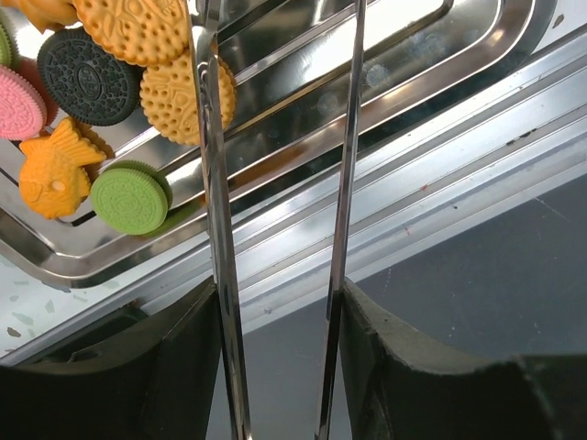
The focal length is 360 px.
Q: How far should you strafe to line up with the silver tray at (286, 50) in mm?
A: right by 2
Q: How far are the gripper fingertips from the orange cookie at (145, 32) in mm? Number only.
A: 124
Q: Distance the end effector must still advance to come level with the silver tray in mm? Number only.
A: 109
